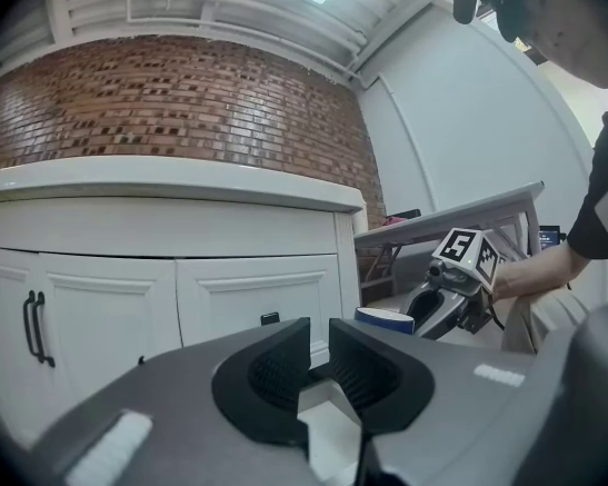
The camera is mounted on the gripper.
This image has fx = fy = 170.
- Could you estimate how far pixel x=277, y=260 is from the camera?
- Maybe 28.9 centimeters.
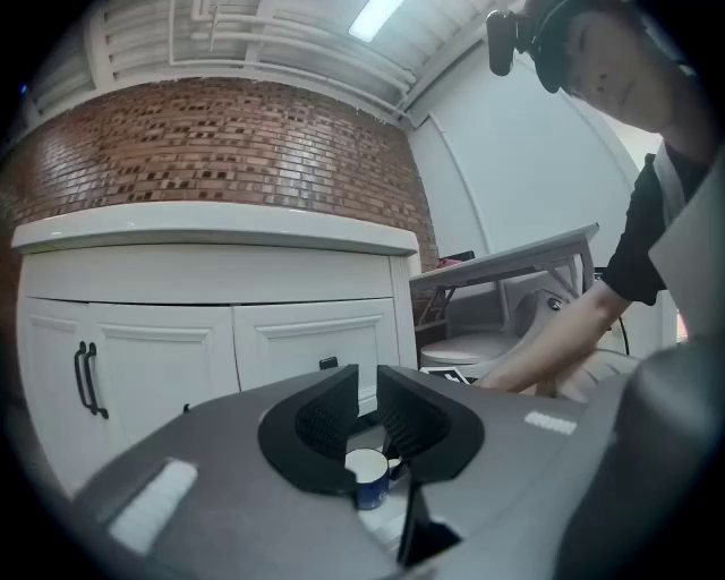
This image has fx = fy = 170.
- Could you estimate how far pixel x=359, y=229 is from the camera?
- Maybe 30.4 centimeters.
